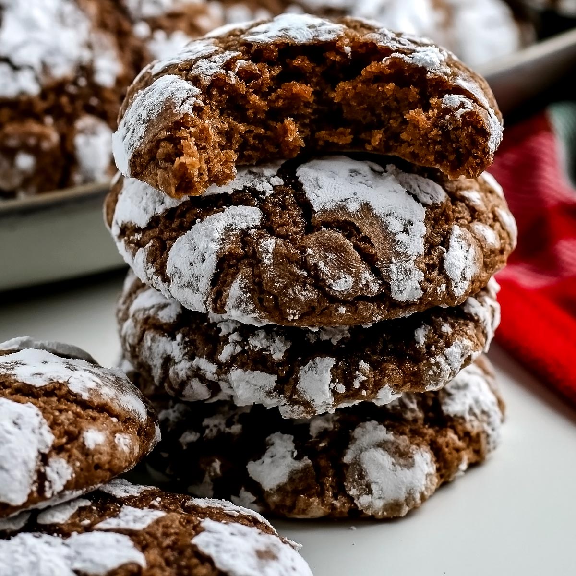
Q: Point <401, 354> is how far from the stack of cookies at pixel <312, 263>? Use mm.
A: Around 23 mm, point to point.
Q: Compute the depth of the stack of cookies at pixel <312, 263> in camera coordinates. Use mm.
A: It's roughly 173 mm from the lens.
Q: Depth to point <288, 232>, please. Use mm.
A: The depth is 176 mm.
Q: Give me the direct distance from point <288, 232> to point <148, 138>. Use mm.
A: approx 26 mm
Q: Tell me the distance from the camera to point <312, 393>. Use mm.
A: It's 179 mm away.
Q: What's the range from the camera to point <401, 354>? Use mm.
A: Its depth is about 183 mm.
Q: Camera distance of point <148, 138>? Use mm.
A: The depth is 174 mm.
